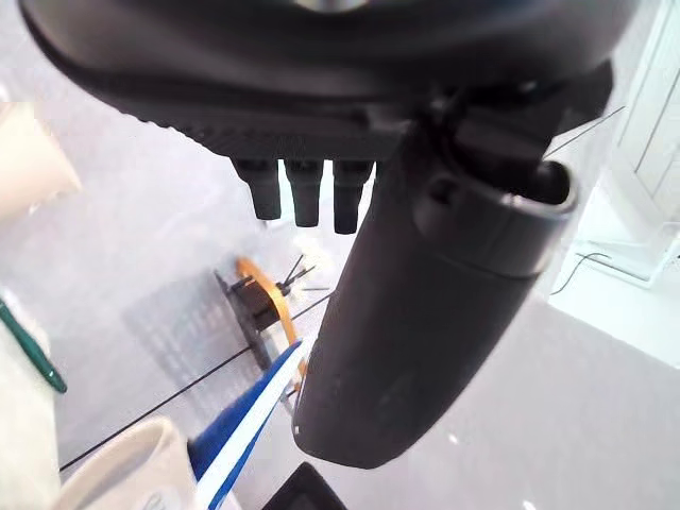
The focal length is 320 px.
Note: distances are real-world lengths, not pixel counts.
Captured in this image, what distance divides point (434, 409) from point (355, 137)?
0.236ft

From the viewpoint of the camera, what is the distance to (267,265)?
49.6cm

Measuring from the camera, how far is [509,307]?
0.069 meters

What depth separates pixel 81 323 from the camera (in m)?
0.354

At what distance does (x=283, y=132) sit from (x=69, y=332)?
0.416 m

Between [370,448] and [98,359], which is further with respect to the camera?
[98,359]

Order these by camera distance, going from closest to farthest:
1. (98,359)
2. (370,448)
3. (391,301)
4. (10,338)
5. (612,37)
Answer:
(612,37)
(391,301)
(370,448)
(10,338)
(98,359)

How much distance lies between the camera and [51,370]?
347 millimetres

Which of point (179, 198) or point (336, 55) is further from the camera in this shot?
point (179, 198)

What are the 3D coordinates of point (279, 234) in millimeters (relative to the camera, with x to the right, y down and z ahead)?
(-96, -48, 493)

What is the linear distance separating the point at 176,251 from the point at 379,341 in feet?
1.285

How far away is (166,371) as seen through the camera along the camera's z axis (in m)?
0.443

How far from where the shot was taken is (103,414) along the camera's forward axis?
1.330 ft

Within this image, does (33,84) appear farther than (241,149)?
Yes

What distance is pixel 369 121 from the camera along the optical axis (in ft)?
0.197

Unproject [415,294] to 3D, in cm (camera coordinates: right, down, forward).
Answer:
(1.6, 0.6, 6.6)

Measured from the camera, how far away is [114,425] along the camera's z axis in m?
0.419

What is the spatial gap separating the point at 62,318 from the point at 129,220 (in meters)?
0.126

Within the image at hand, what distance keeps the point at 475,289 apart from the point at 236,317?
47.3 centimetres

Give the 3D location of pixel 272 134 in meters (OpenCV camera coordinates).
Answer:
(-0.015, -0.028, 0.068)

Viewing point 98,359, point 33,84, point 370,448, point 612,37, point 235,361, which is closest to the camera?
point 612,37

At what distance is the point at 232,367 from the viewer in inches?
20.41
